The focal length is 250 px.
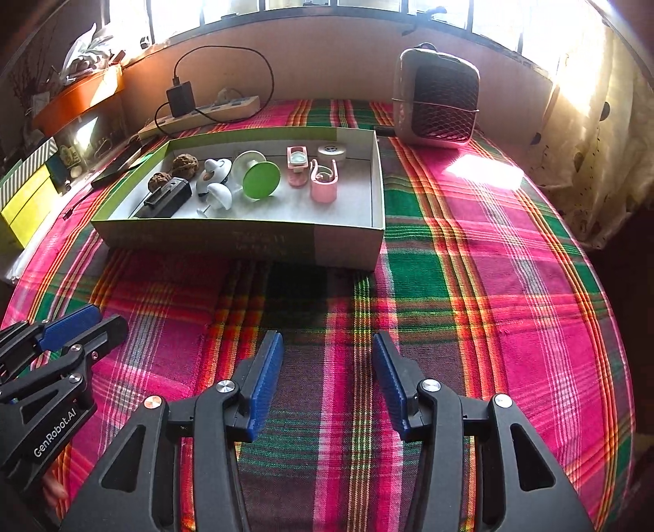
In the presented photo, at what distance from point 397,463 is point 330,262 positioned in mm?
118

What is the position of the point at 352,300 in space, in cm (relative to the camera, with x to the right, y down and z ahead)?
(1.6, 1.5, 14.3)

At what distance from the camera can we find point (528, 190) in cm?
24.0

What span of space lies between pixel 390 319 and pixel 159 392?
13.8 centimetres

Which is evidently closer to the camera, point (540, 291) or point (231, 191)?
point (540, 291)

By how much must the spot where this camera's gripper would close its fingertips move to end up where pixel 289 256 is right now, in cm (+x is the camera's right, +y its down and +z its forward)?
(-2.3, -4.7, 2.4)

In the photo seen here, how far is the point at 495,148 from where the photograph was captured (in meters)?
0.323

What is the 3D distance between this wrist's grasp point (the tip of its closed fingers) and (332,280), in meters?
0.040

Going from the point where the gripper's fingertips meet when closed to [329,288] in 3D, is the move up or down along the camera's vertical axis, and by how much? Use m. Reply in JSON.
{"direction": "up", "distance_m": 0.028}

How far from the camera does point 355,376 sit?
117mm

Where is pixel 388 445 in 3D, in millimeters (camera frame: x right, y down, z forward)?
(30, 80, 95)

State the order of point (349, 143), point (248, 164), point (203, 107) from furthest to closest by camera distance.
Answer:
point (203, 107) > point (349, 143) > point (248, 164)

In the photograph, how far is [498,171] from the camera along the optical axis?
10.29 inches

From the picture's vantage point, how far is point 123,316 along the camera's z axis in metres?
0.133

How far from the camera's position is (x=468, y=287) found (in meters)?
0.148

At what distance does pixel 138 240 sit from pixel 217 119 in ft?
1.038

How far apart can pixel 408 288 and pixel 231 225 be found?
4.39 inches

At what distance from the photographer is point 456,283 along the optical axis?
15.0 cm

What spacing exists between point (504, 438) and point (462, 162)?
1.027ft

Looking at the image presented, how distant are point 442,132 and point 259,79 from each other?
0.394 m

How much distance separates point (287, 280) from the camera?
152 mm

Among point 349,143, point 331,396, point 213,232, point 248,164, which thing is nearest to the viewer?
point 331,396

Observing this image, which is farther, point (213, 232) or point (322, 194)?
point (322, 194)

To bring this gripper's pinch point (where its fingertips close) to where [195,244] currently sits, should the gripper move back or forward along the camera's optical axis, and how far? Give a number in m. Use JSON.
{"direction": "forward", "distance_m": 0.024}

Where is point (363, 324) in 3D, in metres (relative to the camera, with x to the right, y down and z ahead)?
(0.021, 0.027, 0.134)

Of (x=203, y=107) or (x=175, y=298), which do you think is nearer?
(x=175, y=298)

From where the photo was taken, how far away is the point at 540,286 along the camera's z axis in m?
0.146
